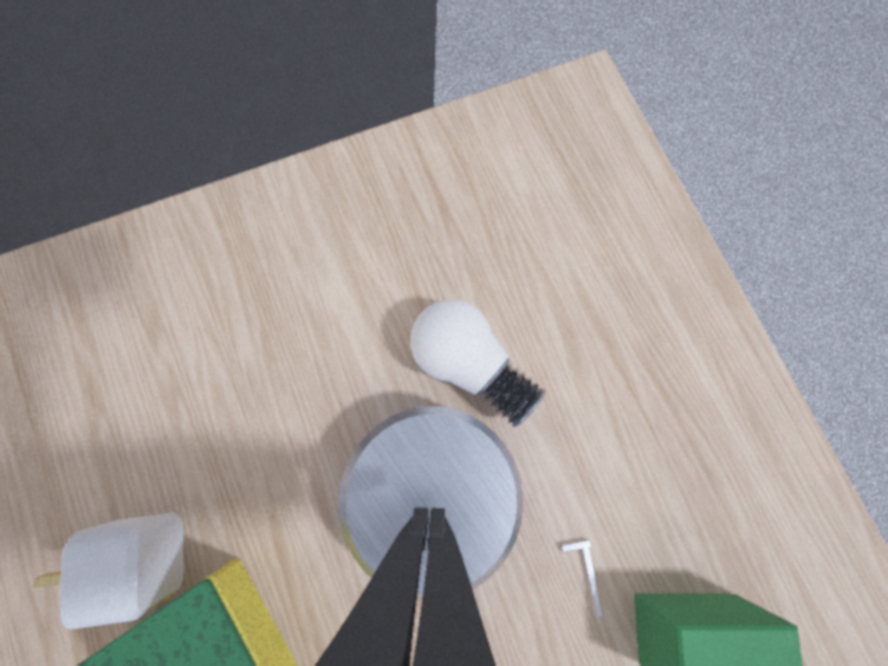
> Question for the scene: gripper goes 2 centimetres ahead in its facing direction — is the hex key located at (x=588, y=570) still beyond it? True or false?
true
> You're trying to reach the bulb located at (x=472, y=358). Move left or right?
right
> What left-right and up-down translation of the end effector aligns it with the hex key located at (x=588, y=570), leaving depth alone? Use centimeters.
right: 7.7, then down: 6.3
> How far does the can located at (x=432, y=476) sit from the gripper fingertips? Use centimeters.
3.9
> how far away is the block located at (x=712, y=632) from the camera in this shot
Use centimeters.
19.6
